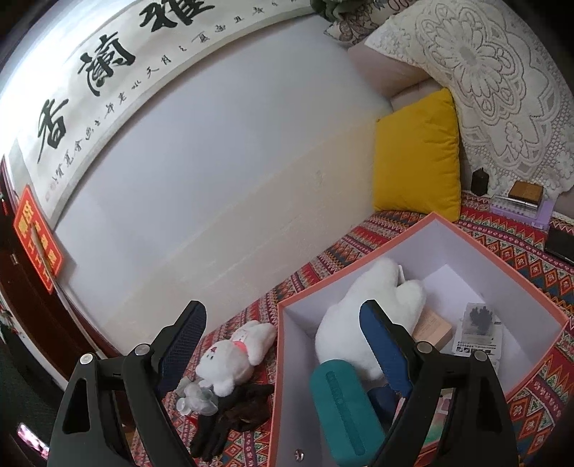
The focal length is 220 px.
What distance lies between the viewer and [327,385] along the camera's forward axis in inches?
9.94

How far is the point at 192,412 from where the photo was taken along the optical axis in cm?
42.1

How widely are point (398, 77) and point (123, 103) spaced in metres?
0.98

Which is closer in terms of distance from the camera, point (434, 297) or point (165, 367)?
point (165, 367)

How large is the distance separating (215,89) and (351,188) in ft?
1.99

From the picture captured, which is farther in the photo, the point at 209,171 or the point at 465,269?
the point at 209,171

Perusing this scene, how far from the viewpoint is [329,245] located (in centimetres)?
80.1

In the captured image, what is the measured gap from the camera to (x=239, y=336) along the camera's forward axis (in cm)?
48.9

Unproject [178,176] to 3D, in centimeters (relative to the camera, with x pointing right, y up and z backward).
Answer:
(-34.6, 22.2, -65.4)

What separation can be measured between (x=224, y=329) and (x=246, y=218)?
39.7 cm

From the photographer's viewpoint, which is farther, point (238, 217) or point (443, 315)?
point (238, 217)

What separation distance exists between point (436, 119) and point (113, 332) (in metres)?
1.48

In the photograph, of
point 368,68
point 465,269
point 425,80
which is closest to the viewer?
point 465,269

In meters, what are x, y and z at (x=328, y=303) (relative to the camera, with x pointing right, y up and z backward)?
(0.086, -0.112, -0.390)

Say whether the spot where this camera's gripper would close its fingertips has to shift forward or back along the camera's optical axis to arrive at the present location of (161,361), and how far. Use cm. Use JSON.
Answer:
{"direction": "back", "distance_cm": 6.4}

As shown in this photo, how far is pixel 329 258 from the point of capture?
2.254 ft

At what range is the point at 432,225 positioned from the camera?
0.32 m

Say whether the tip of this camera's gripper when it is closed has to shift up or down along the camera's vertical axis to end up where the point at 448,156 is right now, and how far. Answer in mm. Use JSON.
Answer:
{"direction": "up", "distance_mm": 263}

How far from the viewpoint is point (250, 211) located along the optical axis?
0.72 meters

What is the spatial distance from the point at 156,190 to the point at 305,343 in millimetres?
659

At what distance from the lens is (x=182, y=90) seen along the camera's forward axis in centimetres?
57.0

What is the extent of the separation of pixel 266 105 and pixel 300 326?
2.213 feet

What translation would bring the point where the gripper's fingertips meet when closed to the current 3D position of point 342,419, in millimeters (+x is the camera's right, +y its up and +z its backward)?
(73, -178, -68)

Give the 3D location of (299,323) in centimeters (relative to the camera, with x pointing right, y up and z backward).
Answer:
(3.4, -15.7, -40.9)

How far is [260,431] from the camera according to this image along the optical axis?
29.6cm

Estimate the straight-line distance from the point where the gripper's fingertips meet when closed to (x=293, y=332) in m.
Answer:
0.28

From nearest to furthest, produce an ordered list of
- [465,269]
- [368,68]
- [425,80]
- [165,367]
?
[165,367], [465,269], [425,80], [368,68]
